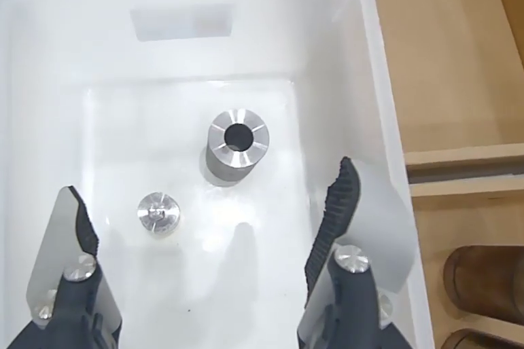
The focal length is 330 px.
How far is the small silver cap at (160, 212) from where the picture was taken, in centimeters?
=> 19.2 cm
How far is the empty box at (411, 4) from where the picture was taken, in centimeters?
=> 28.2 cm
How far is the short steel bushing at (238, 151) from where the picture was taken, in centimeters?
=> 20.0 cm
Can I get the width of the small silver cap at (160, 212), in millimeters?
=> 26 mm
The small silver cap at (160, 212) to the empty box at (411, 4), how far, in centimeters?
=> 28.6 cm
